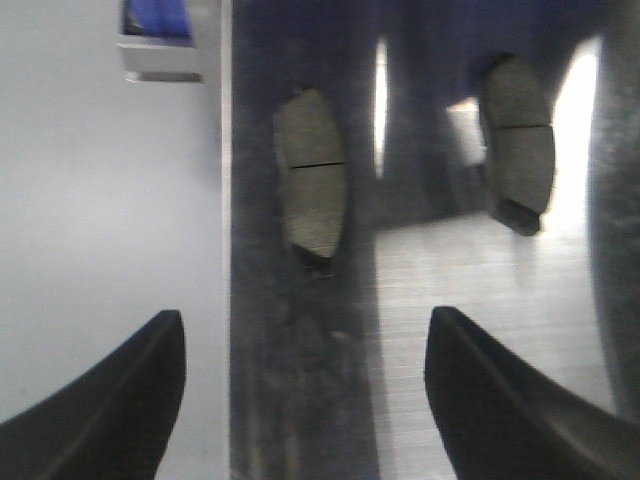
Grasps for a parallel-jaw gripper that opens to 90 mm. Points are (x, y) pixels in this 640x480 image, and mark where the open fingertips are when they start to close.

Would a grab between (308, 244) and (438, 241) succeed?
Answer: No

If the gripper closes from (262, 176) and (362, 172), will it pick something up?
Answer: Yes

